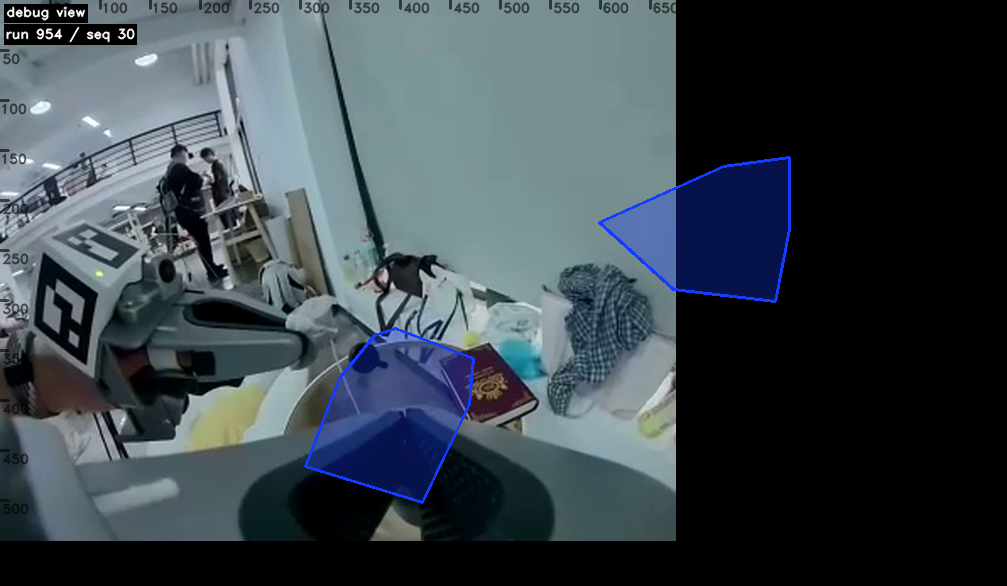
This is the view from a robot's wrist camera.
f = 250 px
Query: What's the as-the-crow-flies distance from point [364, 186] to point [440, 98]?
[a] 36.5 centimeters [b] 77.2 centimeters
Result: [b]
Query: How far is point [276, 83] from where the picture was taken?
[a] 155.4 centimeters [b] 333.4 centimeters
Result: [a]
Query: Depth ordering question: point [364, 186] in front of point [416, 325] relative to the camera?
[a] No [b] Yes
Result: [a]
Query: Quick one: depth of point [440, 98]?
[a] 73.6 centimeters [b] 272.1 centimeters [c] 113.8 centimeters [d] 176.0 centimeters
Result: [a]
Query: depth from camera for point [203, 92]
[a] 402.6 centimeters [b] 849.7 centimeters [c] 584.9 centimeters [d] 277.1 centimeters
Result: [c]
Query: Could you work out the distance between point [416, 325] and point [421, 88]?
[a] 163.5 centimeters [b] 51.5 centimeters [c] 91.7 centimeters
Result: [c]
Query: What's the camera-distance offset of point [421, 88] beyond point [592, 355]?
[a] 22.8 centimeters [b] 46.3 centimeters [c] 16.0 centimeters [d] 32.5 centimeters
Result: [b]
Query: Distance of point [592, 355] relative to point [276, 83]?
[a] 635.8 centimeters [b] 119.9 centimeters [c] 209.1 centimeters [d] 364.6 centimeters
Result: [c]
